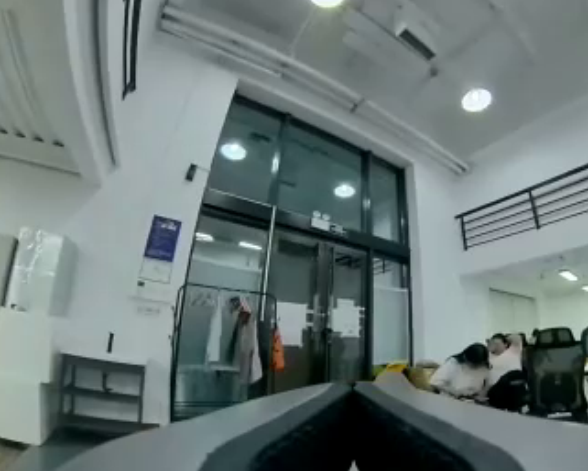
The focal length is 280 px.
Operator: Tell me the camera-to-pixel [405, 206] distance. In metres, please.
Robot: About 4.90m.
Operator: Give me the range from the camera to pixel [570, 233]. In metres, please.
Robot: About 2.89m.
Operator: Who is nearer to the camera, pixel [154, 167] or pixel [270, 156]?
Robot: Pixel [154, 167].
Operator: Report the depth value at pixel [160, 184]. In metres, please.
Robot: About 2.91m.
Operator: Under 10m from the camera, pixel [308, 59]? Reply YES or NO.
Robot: YES.
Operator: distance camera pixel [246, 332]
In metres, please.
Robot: About 2.65m.
